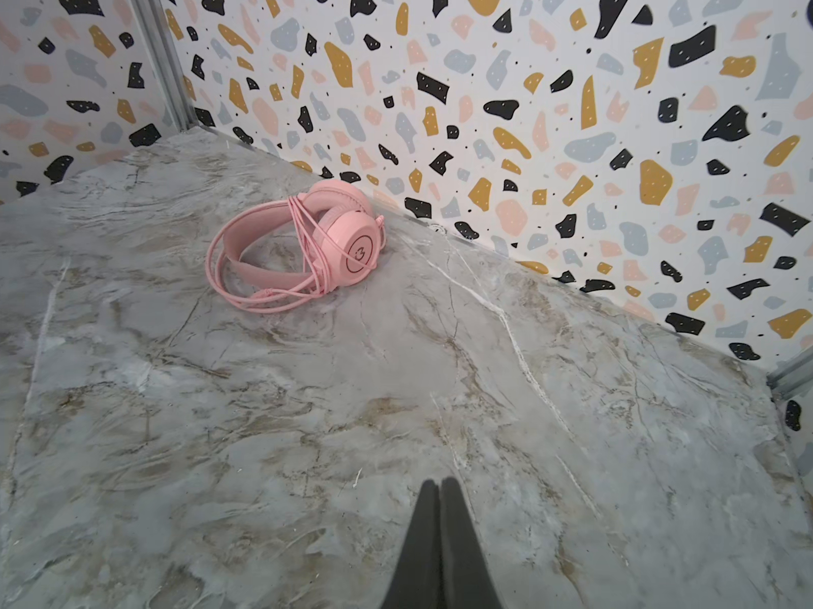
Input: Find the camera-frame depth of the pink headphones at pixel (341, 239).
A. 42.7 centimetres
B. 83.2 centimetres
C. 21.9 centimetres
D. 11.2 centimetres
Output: A.
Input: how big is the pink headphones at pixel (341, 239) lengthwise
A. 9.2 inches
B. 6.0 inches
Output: A.
